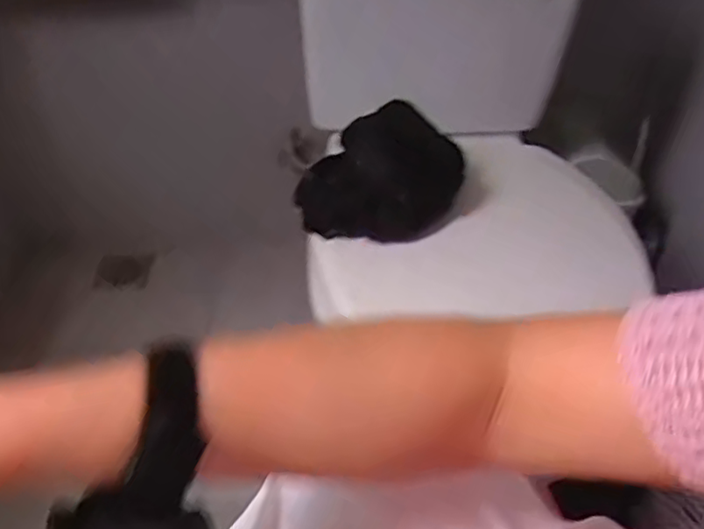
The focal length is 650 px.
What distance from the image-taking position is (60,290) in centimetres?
130.5

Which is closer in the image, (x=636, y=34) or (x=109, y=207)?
(x=636, y=34)

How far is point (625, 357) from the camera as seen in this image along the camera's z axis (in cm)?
25.6

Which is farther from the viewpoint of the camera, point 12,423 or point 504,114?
point 504,114

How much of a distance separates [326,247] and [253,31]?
2.281 feet

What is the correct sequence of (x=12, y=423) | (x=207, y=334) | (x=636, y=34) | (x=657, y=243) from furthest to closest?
(x=207, y=334)
(x=657, y=243)
(x=636, y=34)
(x=12, y=423)

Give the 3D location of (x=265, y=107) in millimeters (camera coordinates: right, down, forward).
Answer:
(-181, -329, 1357)

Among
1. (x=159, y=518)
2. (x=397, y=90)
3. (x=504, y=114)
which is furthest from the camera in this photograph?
(x=397, y=90)

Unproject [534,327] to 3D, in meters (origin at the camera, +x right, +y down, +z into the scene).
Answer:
(0.086, 0.029, 0.304)

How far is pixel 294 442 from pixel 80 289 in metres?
1.168

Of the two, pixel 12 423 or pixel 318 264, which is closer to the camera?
pixel 12 423

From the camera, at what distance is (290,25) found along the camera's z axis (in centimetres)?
113.7

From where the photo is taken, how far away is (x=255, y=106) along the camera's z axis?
1.366 m

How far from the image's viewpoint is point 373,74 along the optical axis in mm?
1082

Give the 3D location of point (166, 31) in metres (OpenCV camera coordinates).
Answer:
(-0.379, -0.475, 1.325)

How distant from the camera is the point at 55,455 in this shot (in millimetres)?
249

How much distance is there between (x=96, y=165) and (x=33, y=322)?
34.3cm

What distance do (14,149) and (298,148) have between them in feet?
1.629

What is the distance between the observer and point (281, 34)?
3.848 ft

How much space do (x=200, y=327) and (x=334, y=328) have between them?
1212 mm

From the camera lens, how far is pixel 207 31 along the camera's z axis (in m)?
1.285

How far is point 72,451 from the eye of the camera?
0.251 meters

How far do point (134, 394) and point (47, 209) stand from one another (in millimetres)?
1094
